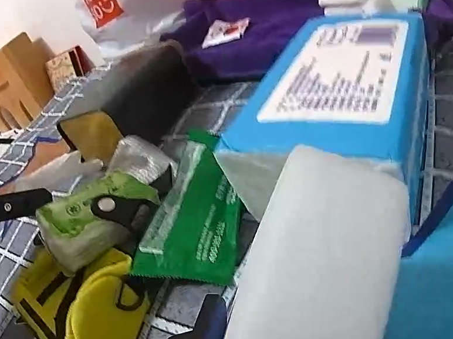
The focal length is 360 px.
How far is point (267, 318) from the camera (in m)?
0.072
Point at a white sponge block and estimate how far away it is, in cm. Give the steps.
Location: (311, 307)
Edge pixels: (248, 253), (393, 291)
Size in the image = sqrt((393 - 248)^2 + (291 - 253)^2) = 150 px
Real size ≈ 3.3 cm
Distance = focal length * real size / size in the image = 360 * 3.3 / 150 = 7.9 cm
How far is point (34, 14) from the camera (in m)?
0.745
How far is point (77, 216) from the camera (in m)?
0.194
